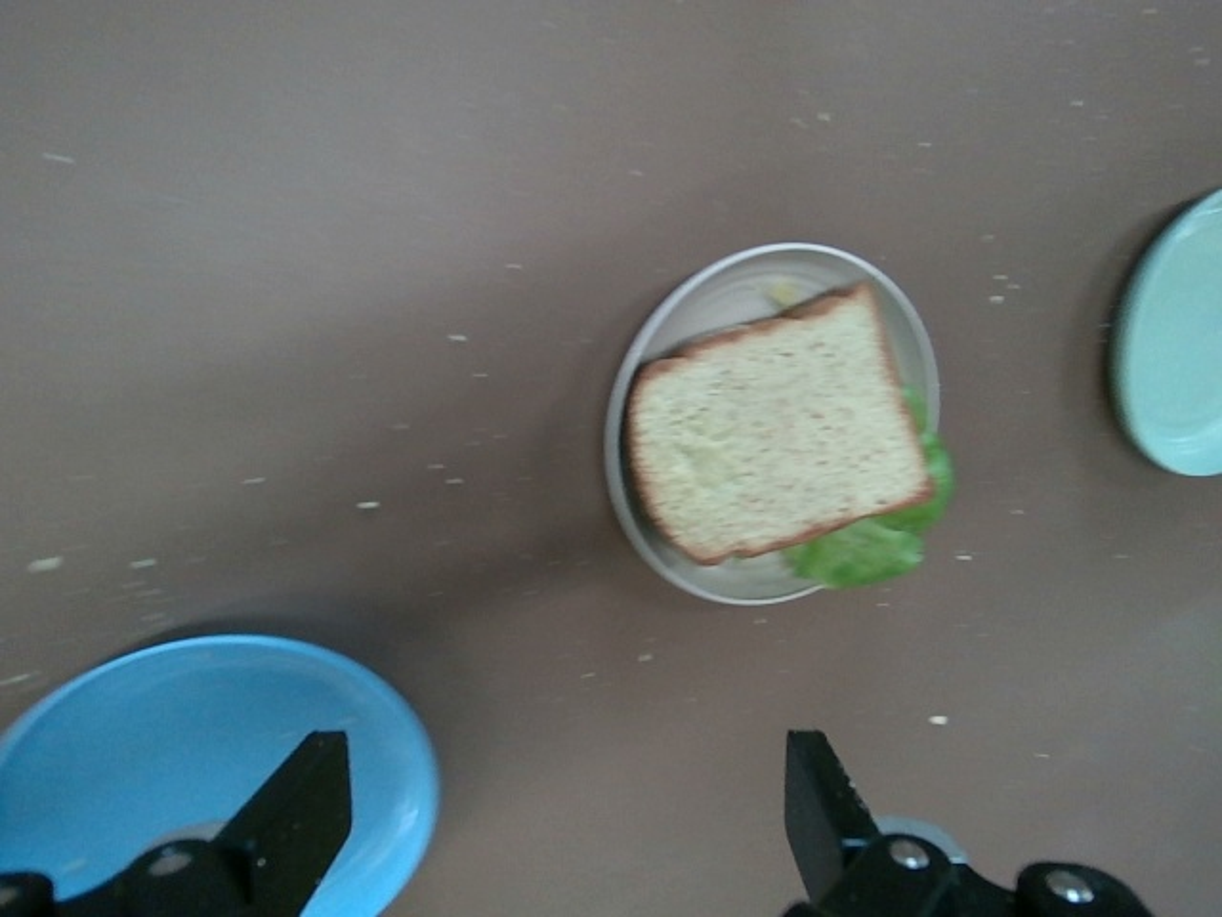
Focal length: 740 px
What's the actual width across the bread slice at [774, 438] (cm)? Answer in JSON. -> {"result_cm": 14.1}
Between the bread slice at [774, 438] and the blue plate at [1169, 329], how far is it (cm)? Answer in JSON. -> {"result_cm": 33.1}
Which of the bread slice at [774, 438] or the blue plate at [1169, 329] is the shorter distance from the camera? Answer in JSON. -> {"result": "bread slice"}
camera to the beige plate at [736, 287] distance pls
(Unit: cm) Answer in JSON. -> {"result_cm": 38.7}
